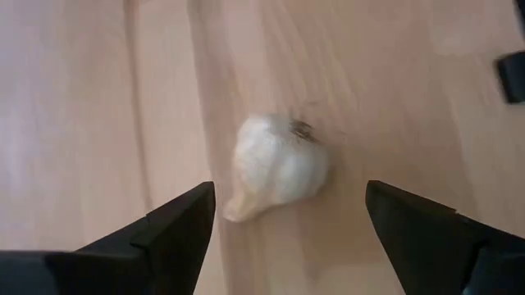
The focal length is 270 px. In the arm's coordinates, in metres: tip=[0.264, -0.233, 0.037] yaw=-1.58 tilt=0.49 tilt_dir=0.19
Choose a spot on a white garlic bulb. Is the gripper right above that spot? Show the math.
White garlic bulb: at (275, 167)
Where the gripper would land: (289, 195)
Gap right in the picture ≈ -0.006 m
Gap up in the picture ≈ 0.013 m
Picture right, in the arm's axes = (cos(yaw), sin(yaw)) = (cos(-1.58), sin(-1.58)) = (-0.009, -1.000)
Picture up, in the arm's axes = (-sin(yaw), cos(yaw)) = (1.000, -0.009)
Move = gap right × picture right + gap up × picture up = -0.006 × (-0.009, -1.000) + 0.013 × (1.000, -0.009) = (0.013, 0.006) m
Goal = tip + move = (0.264, -0.233) + (0.013, 0.006) = (0.277, -0.227) m
Distance to move = √(0.013² + 0.006²) = 0.014 m
Lined up (within 0.02 m)? 0.014 < 0.02, so yes
